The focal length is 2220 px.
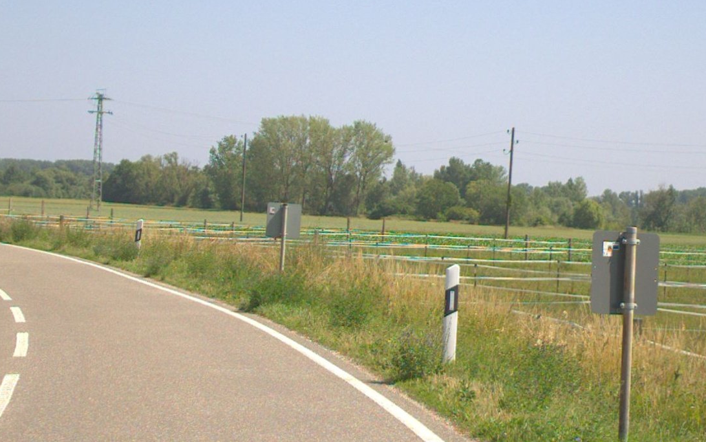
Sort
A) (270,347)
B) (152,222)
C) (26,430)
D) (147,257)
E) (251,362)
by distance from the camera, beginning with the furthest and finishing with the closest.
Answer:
1. (152,222)
2. (147,257)
3. (270,347)
4. (251,362)
5. (26,430)

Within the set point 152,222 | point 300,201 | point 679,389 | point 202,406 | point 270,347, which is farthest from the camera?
point 152,222

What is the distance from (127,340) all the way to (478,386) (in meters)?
7.60

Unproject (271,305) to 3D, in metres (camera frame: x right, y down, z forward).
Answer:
(-1.07, 1.11, 29.39)

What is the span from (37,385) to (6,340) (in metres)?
5.59

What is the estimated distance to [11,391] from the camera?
17522mm

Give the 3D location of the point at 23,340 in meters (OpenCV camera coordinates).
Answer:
(-3.49, 1.25, 23.47)

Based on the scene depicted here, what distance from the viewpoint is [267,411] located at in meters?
15.8

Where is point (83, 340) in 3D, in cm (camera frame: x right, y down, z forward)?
(-287, 126, 2360)

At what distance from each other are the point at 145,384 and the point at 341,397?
1997 millimetres

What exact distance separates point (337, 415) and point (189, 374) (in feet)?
11.7

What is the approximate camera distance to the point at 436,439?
14.1m

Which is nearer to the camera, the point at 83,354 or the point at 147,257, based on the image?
the point at 83,354

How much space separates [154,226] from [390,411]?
3226cm

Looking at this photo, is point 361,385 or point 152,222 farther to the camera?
point 152,222

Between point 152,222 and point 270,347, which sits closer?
point 270,347

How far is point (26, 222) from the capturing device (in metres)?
61.9

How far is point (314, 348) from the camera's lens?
73.3 ft

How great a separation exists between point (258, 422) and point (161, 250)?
32054 mm

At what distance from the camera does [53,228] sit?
6068 cm

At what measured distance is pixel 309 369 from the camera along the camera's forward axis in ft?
64.1

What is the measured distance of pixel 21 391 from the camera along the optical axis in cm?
1736

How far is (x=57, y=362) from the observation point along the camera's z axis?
67.3 feet
